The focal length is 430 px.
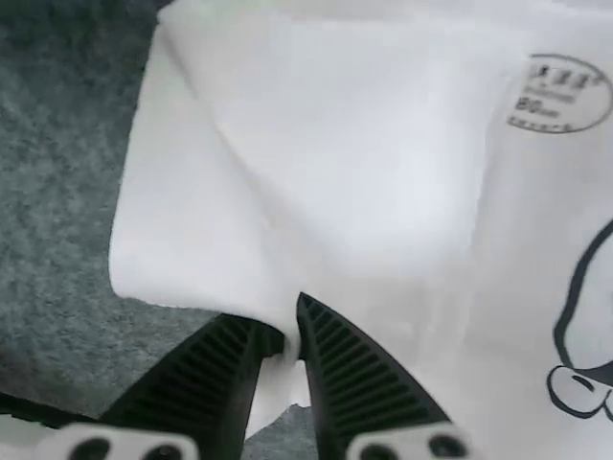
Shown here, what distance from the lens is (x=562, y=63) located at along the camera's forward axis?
124 mm

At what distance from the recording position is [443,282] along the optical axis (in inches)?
6.16

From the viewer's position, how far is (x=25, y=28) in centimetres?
12.9

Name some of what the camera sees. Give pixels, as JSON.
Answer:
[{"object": "round stamp", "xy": [564, 93]}]

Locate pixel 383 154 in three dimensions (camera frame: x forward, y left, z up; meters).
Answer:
(0.137, -0.022, 0.024)

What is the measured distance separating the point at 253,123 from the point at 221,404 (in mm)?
83

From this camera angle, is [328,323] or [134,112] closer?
[328,323]

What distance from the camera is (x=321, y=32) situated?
4.83 inches

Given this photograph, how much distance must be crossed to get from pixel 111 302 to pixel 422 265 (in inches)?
4.92

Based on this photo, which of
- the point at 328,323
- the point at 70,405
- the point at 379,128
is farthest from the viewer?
the point at 70,405

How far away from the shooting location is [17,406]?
0.207 meters

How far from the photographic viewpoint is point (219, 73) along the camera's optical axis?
0.417 ft

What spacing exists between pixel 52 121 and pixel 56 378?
123mm

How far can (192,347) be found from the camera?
10.0cm

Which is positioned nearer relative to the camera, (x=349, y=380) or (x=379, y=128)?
(x=349, y=380)

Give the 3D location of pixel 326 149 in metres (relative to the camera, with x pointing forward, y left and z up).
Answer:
(0.137, -0.003, 0.026)

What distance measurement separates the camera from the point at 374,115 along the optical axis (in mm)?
133

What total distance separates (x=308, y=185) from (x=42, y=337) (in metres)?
0.139
